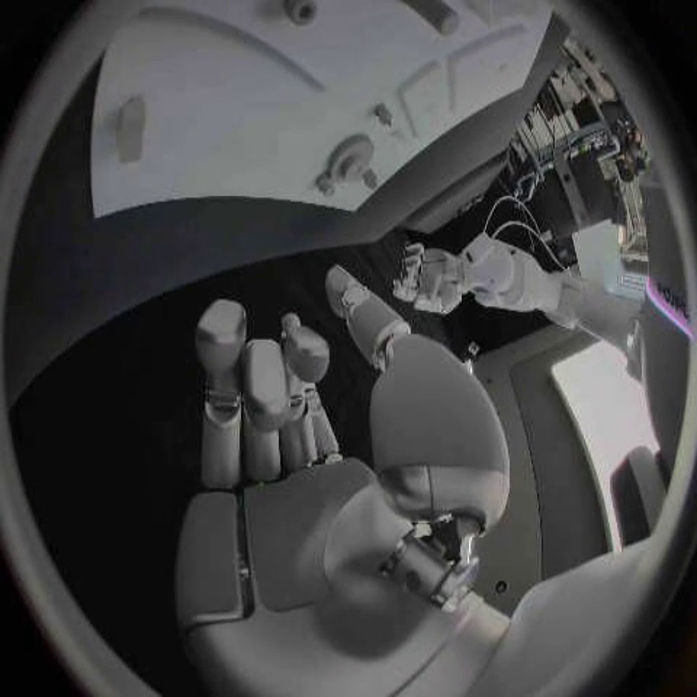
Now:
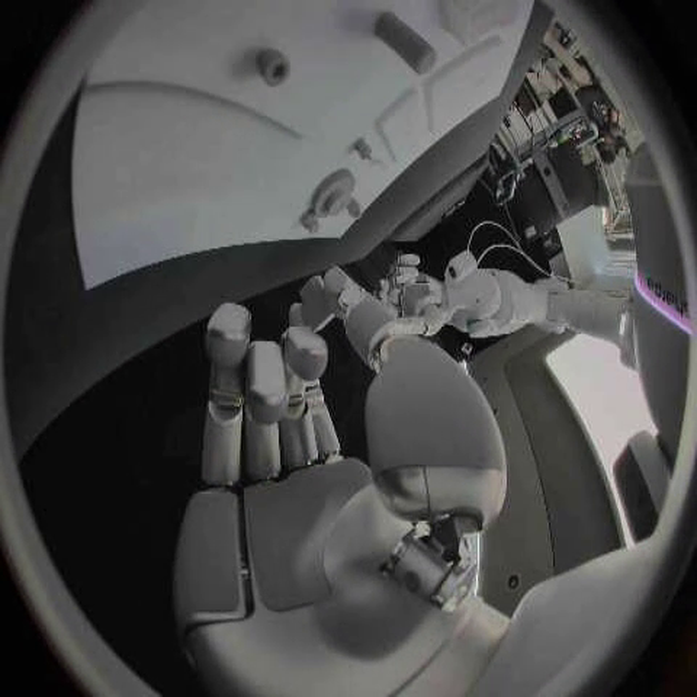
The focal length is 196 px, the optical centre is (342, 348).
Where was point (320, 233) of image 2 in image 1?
[335, 200]
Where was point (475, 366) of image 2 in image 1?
[481, 367]
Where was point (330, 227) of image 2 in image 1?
[345, 196]
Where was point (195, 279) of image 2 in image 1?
[204, 229]
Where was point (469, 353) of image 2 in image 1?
[476, 354]
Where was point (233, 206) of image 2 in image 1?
[248, 153]
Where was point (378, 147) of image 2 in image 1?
[399, 117]
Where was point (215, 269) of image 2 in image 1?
[226, 221]
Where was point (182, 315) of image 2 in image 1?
[188, 268]
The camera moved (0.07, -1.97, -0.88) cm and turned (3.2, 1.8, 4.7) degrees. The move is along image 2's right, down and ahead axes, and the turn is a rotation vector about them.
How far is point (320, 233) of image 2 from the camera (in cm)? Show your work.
Match in image 1: (335, 200)
Lens distortion: too large to triangulate
Depth by eye ≈ 30.2 cm
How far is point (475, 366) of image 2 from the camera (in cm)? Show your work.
Match in image 1: (481, 367)
Lens distortion: too large to triangulate
Depth by eye ≈ 221.6 cm
